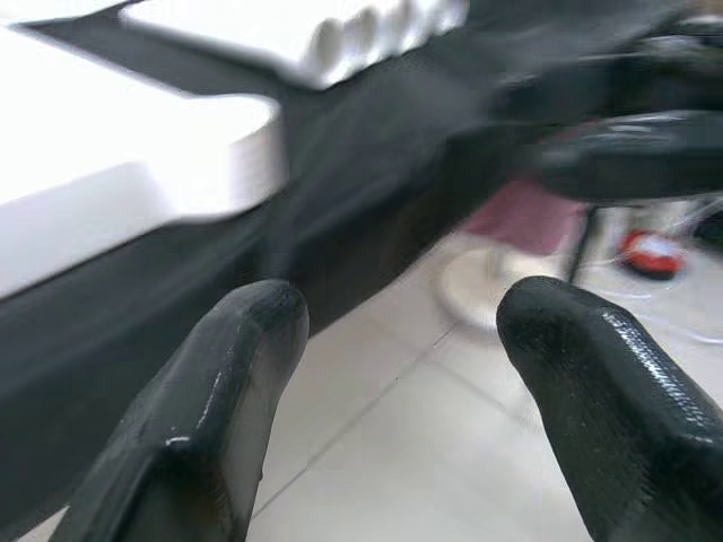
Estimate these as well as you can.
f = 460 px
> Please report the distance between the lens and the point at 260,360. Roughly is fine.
about 0.07 meters
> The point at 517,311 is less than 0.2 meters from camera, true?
yes
